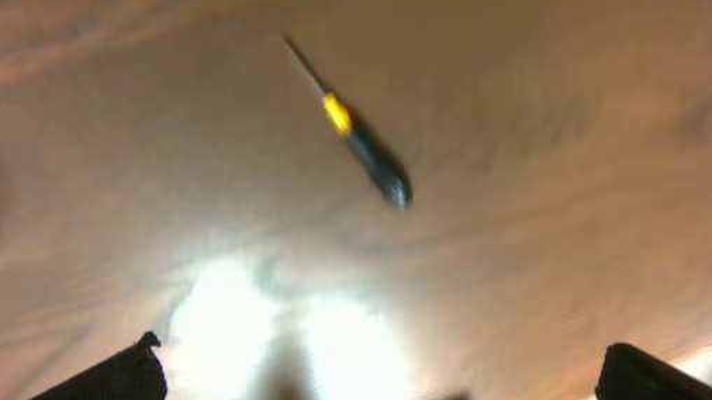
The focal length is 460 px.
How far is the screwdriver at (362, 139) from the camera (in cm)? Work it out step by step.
Real size ≈ 15.3 cm
Opposite edges: (284, 35), (409, 203)
Apparent size = √((409 − 284)² + (203 − 35)²) = 209 px
Depth = focal length × real size ÷ apparent size = 460 × 15.3 ÷ 209 = 33.7 cm
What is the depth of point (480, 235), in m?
0.39
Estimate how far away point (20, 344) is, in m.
0.36
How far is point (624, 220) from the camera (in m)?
0.41
